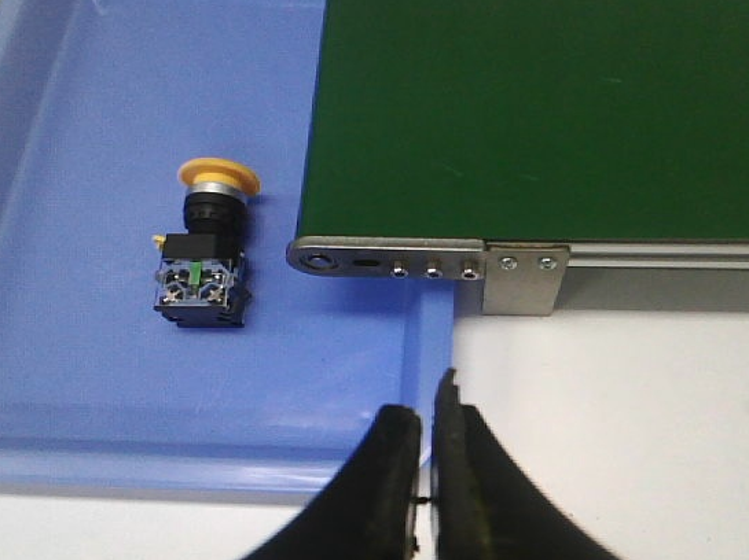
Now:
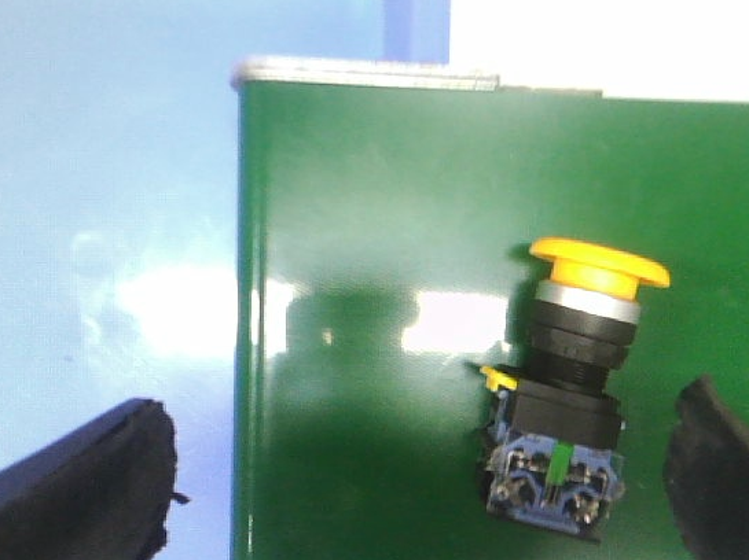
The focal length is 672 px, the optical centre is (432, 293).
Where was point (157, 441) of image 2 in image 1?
on the gripper
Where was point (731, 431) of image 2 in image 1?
on the gripper
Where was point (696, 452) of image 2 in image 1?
on the gripper
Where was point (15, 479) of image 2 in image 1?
on the gripper
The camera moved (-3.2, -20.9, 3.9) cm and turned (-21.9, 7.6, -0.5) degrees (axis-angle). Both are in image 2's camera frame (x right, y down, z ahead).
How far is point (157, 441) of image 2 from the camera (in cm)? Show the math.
In image 1: it moves with the camera, so can't triangulate
Depth by eye ≈ 9.4 cm
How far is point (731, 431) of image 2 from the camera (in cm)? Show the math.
In image 1: it moves with the camera, so can't triangulate
Depth by eye ≈ 8.8 cm
